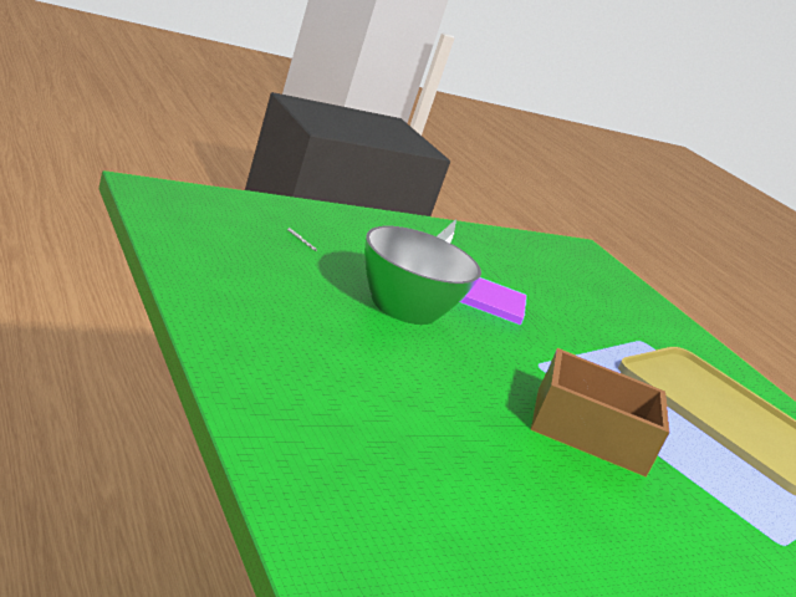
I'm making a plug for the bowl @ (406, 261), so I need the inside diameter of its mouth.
Roughly 5.4 inches.

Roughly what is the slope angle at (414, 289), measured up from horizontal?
Roughly 73 degrees.

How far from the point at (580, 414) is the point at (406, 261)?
Roughly 13.0 inches.

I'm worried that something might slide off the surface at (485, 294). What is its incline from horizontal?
Roughly 0 degrees.

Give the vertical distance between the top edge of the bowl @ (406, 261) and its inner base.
Roughly 2.7 inches.

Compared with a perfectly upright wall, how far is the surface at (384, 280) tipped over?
Roughly 20 degrees.

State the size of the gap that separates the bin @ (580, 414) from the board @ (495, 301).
Roughly 6.6 inches.

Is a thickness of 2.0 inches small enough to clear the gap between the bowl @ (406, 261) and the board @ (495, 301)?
No.

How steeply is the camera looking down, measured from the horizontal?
Roughly 24 degrees.

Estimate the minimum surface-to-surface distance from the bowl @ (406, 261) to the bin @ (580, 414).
Roughly 5.0 inches.

